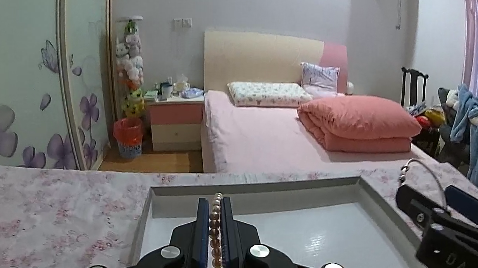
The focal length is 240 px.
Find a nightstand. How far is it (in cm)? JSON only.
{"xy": [175, 118], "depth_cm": 194.4}
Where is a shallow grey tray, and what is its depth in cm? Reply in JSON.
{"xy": [327, 221], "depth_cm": 28.8}
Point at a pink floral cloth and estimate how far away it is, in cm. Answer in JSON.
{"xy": [28, 229], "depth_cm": 24.2}
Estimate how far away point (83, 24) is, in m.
1.380
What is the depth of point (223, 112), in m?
1.643
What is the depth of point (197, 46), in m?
2.031
